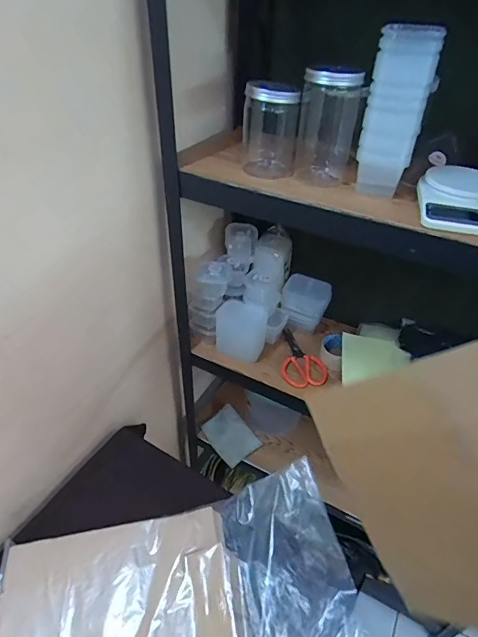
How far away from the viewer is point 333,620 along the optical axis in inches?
24.34

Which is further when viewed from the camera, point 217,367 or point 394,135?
point 217,367

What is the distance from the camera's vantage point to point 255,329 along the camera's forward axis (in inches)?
39.76

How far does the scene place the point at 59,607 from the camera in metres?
0.621

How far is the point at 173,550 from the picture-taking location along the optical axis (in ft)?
2.247

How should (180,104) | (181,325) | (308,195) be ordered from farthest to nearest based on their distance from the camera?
1. (181,325)
2. (180,104)
3. (308,195)

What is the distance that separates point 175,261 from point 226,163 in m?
0.222

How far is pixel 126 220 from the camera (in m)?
0.810

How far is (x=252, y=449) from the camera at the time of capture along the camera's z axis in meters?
1.211

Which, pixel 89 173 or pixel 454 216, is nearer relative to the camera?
pixel 454 216

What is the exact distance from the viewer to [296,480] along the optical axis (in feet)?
2.363

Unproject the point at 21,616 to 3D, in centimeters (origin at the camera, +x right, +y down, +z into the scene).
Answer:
(-32.5, 44.6, 61.2)

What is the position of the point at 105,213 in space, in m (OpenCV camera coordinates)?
(-0.259, -0.203, 0.791)

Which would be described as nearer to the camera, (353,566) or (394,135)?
(394,135)

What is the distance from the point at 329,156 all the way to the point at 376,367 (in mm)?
480

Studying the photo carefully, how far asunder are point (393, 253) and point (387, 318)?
43.9cm

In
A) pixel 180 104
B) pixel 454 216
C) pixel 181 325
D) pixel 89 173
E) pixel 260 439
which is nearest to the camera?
pixel 454 216

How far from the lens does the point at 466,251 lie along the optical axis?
57.2cm

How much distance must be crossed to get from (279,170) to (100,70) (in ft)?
1.120

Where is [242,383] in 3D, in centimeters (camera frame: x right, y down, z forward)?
(0.8, 15.7, 99.0)

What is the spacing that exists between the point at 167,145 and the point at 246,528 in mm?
683

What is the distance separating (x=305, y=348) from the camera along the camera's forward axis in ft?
3.486

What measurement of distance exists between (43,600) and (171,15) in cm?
101.2
